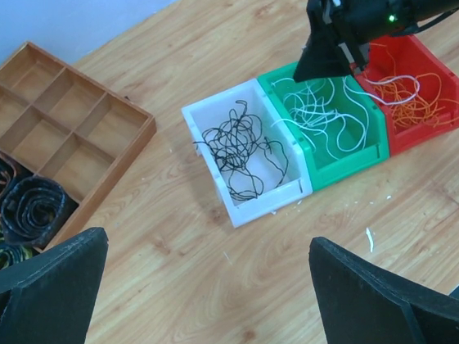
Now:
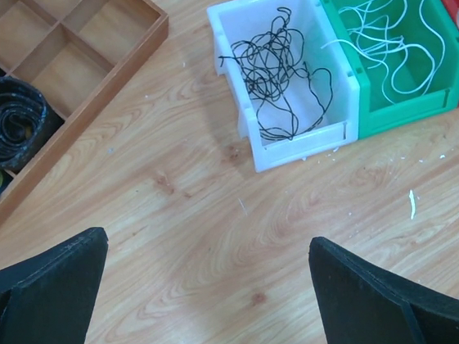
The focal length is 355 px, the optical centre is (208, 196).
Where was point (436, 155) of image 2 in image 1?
[383, 196]
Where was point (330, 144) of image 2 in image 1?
[291, 198]
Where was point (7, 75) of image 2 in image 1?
[35, 175]
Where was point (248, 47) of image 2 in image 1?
[217, 132]
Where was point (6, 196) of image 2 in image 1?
hidden
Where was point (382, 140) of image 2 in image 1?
[336, 190]
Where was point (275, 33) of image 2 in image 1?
[238, 118]
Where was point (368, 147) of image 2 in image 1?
[326, 196]
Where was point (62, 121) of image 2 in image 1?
[77, 205]
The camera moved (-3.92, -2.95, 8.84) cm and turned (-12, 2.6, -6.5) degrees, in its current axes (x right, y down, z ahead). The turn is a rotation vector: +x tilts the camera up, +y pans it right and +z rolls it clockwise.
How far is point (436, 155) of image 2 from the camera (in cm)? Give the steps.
Same point in image 1: (383, 196)
Lens distortion: small
Corrected for the turn = (383, 196) rotated by (12, -2.6, 6.5) degrees = (369, 141)
Disparity in x = 369 − 436 = -67 px
Pixels from centre = 369 − 208 = 161 px
Depth = (focal length × move right − pixels from centre × move ahead) / disparity = (355 × (-3.92) − 161 × 8.84) / (-67) = (-1391.6 − 1423.24) / (-67) = -2814.84 / (-67) = 42.0 cm
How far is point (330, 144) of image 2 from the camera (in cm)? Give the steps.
Same point in image 1: (291, 198)
Lens distortion: small
Corrected for the turn = (291, 198) rotated by (12, -2.6, 6.5) degrees = (279, 132)
Disparity in x = 279 − 330 = -51 px
Pixels from centre = 279 − 208 = 71 px
Depth = (focal length × move right − pixels from centre × move ahead) / disparity = (355 × (-3.92) − 71 × 8.84) / (-51) = (-1391.6 − 627.64) / (-51) = -2019.24 / (-51) = 39.6 cm
